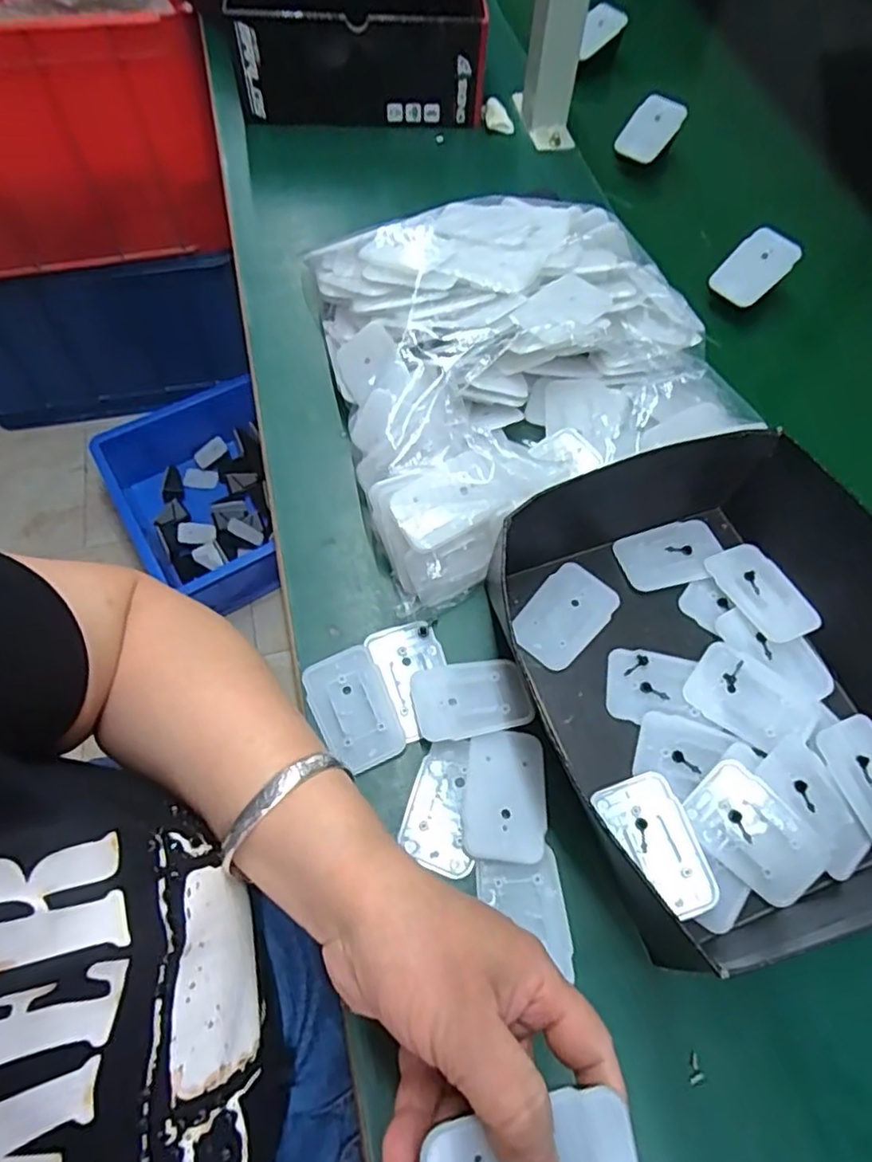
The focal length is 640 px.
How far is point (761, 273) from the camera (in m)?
0.52
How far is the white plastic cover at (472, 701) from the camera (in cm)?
37.3
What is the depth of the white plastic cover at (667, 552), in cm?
42.7
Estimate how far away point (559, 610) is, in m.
0.40
